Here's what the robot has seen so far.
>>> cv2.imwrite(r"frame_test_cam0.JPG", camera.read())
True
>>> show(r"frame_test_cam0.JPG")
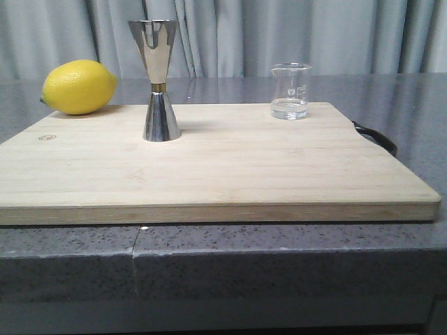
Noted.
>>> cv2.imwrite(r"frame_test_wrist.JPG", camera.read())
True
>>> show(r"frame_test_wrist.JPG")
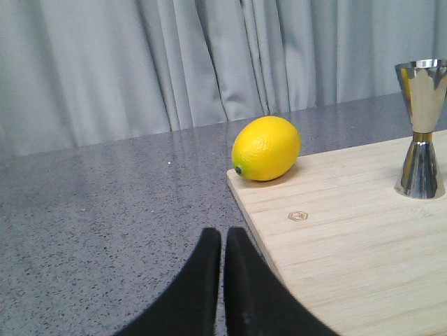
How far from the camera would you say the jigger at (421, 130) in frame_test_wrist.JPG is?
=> 0.296m
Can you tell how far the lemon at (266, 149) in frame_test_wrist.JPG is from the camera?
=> 0.348m
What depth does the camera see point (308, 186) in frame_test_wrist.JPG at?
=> 0.354m
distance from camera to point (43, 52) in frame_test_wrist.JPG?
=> 0.647m
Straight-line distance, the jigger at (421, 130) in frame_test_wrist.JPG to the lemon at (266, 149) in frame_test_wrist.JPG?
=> 0.137m
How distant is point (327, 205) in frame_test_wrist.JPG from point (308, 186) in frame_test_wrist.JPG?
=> 0.043m
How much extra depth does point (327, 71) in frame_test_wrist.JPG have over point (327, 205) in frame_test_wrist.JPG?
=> 0.453m
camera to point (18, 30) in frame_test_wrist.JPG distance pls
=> 0.616m
